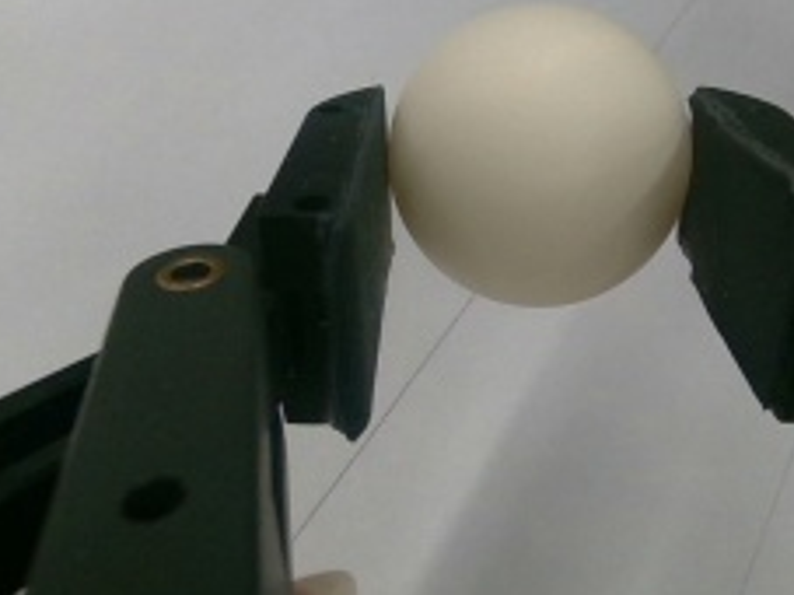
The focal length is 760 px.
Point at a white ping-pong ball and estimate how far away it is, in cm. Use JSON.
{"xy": [536, 155], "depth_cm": 8.7}
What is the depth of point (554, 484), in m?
0.180
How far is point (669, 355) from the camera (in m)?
0.205
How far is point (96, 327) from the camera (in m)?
0.191
